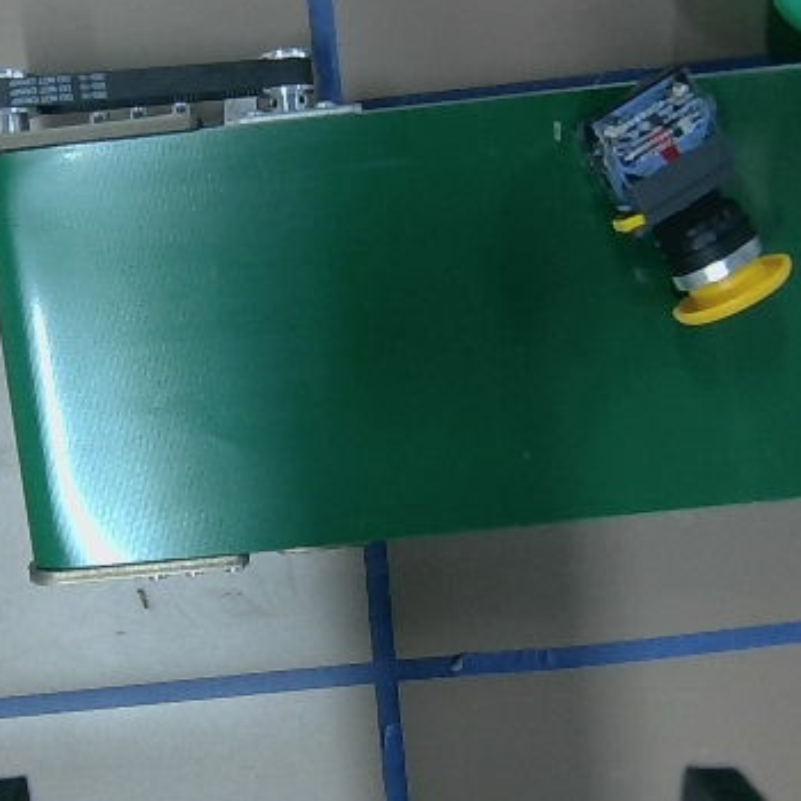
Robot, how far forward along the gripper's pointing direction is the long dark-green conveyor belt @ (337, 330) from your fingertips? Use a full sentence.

Moving straight along its axis, the tool tip reaches the level of the long dark-green conveyor belt @ (337, 330) after 21.7 centimetres.

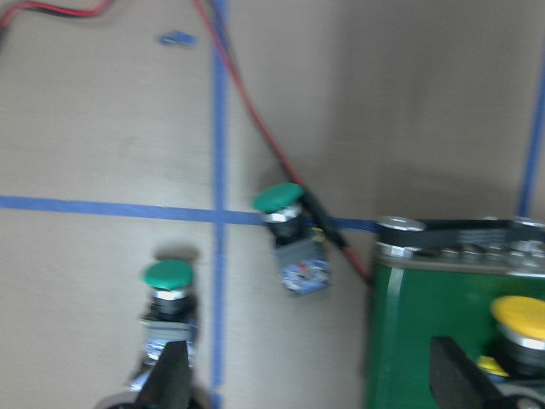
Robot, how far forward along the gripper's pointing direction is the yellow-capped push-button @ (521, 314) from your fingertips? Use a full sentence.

Moving straight along its axis, the tool tip reaches the level of the yellow-capped push-button @ (521, 314) after 8.3 centimetres.

